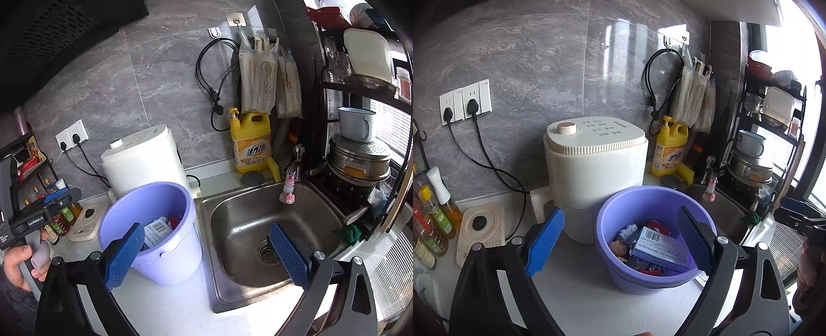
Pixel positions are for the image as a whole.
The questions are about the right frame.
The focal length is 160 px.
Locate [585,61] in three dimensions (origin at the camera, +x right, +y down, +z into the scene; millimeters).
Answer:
(-92, -285, 362)

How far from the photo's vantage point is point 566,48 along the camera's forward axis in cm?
31.7

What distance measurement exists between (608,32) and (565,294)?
0.66 m

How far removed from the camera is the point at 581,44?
329 mm

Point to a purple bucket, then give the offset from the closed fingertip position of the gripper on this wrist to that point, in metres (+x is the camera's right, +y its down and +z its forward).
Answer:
(645,201), offset (0.055, 0.039, 0.185)

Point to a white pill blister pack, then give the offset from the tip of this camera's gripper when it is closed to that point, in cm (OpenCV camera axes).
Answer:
[628, 230], offset (2.1, 10.2, 18.7)

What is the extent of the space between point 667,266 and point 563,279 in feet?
0.72

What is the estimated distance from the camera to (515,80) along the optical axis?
0.29 meters

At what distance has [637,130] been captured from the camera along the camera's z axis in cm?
33.0

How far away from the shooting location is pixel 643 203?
0.32 m

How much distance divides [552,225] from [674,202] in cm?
26.3

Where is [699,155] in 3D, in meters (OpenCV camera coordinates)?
(0.374, -0.047, 0.665)

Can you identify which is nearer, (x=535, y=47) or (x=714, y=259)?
(x=714, y=259)

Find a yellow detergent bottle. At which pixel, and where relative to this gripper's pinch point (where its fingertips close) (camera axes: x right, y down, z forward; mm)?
(670, 147), offset (190, -102, 437)

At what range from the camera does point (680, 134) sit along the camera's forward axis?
22.61 inches

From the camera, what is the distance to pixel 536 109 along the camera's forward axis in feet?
1.19

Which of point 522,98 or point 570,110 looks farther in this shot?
point 570,110

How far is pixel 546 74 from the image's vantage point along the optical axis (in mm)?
330

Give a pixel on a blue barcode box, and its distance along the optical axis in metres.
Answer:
(661, 248), 0.248 metres

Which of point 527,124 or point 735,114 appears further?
point 735,114

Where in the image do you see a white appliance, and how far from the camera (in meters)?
(596, 166), 0.250 meters

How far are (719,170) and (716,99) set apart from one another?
323mm
